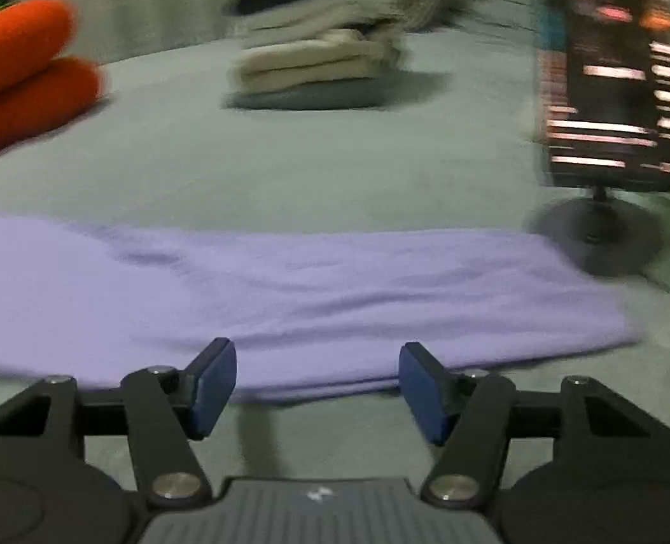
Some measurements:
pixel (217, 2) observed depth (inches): 84
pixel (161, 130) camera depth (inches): 21
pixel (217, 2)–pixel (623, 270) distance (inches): 98
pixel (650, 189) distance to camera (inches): 7
